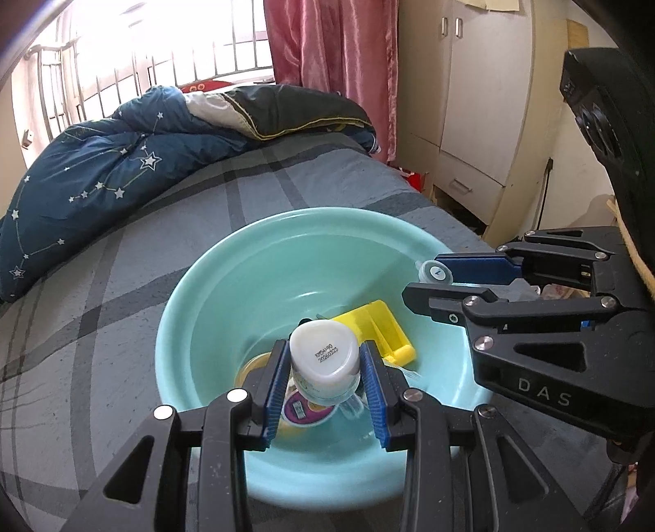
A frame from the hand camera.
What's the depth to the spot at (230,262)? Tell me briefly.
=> The spot at (230,262) sits 24.3cm from the camera.
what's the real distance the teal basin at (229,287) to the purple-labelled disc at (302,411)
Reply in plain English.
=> Straight-line distance, the teal basin at (229,287) to the purple-labelled disc at (302,411): 14.1cm.
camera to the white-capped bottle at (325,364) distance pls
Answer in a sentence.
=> The image puts the white-capped bottle at (325,364) at a depth of 10.5cm.
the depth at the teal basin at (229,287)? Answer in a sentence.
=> The teal basin at (229,287) lies at roughly 24.4cm from the camera.
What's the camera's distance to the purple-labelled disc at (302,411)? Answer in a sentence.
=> From the viewpoint of this photo, the purple-labelled disc at (302,411) is 17.2cm away.
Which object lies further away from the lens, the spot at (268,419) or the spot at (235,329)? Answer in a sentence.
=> Between the spot at (235,329) and the spot at (268,419), the one that lies farther from the camera is the spot at (235,329).
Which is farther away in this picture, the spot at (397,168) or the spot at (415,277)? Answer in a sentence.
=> Of the spot at (397,168) and the spot at (415,277), the more remote from the camera is the spot at (397,168).
